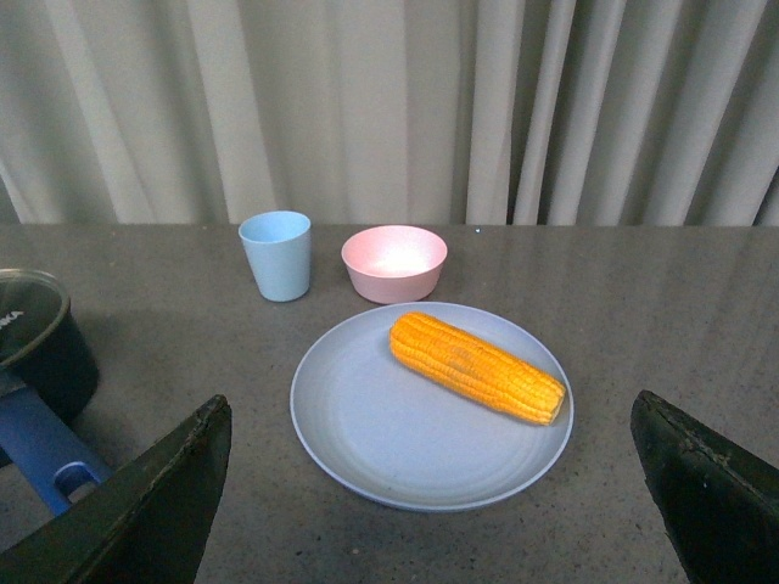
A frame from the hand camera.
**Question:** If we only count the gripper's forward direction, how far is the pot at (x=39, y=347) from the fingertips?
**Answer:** Around 221mm to go.

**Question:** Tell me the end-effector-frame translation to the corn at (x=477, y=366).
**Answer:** Move 62mm right, 173mm down and 233mm forward.

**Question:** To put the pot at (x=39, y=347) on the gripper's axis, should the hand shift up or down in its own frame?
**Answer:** It's down.

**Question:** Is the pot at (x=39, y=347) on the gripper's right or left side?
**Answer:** Should be left.

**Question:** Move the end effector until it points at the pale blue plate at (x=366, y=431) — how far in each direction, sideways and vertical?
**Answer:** The move is 27mm left and 215mm down.

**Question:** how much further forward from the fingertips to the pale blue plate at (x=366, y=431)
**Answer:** About 205mm, forward only.

